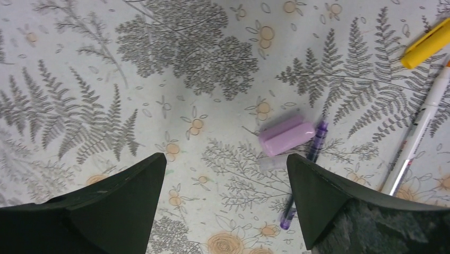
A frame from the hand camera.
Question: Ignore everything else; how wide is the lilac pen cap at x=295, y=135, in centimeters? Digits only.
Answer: 2.2

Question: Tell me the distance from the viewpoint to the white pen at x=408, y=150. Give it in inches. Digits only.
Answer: 7.4

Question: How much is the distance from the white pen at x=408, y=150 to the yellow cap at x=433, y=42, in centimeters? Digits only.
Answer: 8.4

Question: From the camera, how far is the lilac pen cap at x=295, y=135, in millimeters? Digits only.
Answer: 184

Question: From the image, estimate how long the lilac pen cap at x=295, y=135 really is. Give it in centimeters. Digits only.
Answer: 4.4

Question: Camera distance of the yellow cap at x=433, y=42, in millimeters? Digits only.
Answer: 161

